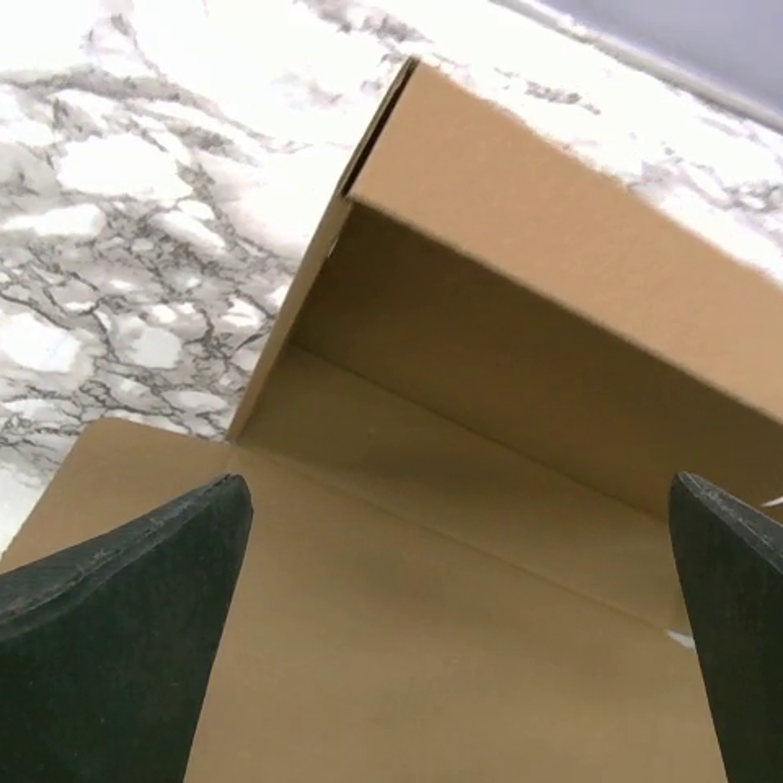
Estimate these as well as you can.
Operator: Tell me the sideways offset of the cardboard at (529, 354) relative to the end effector.
Robot: 2.4 cm to the right
Operator: How far forward until the jaws are level with the cardboard?
Robot: approx. 12.4 cm
